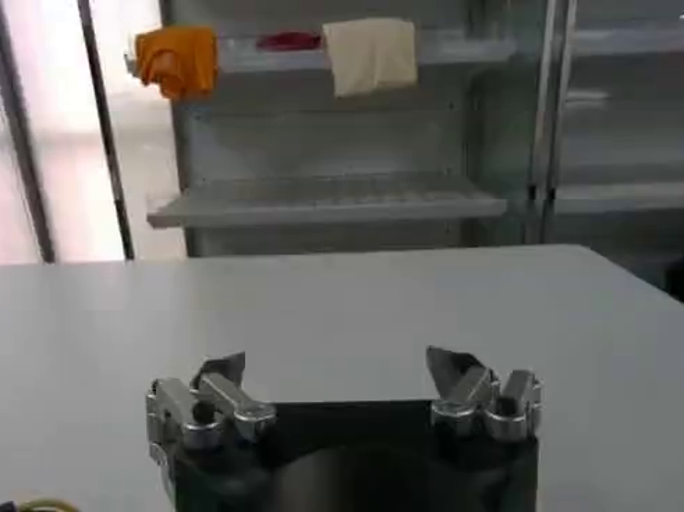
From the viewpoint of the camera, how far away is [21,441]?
29.1 centimetres

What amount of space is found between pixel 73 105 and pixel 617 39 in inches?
67.18

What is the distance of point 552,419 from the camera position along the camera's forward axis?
301 millimetres

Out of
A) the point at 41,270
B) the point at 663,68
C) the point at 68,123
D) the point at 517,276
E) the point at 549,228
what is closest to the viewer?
the point at 517,276

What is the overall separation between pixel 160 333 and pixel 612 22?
1.47 meters

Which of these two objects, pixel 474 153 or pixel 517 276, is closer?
pixel 517 276

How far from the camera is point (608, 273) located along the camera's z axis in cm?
53.5

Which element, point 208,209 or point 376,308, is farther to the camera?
point 208,209

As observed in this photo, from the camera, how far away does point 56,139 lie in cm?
170.0

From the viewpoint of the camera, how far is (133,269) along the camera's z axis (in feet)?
1.98

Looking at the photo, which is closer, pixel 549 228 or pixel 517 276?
pixel 517 276

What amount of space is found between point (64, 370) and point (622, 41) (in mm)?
1202

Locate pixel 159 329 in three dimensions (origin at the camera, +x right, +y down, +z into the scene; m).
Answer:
(-0.176, 0.070, 0.437)

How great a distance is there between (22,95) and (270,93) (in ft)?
3.24

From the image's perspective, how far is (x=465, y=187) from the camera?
4.314 feet

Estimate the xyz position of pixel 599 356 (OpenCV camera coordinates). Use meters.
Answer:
(0.206, 0.081, 0.371)

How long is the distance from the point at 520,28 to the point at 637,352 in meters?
0.94

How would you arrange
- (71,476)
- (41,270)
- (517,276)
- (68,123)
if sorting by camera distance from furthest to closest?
(68,123), (41,270), (517,276), (71,476)

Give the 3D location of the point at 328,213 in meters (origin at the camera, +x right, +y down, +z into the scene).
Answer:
(-0.036, -0.105, 1.156)

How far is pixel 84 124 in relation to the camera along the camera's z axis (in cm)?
167.4

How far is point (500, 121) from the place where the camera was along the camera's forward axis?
1.24m

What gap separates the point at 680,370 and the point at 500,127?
1000 mm

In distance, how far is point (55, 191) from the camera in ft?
5.78
